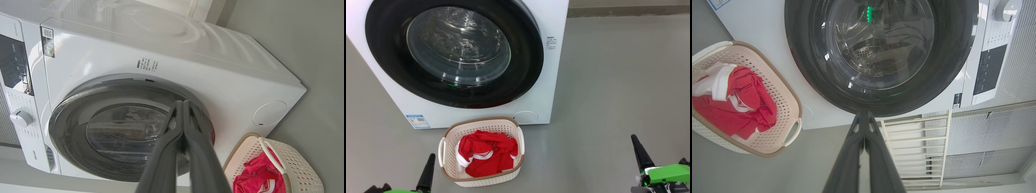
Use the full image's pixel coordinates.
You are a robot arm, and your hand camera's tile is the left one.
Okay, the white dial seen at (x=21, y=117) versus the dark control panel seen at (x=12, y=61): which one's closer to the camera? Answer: The dark control panel
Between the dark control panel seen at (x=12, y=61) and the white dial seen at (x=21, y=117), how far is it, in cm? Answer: 16.9 centimeters
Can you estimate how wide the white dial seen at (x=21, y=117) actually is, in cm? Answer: 5.2 centimeters
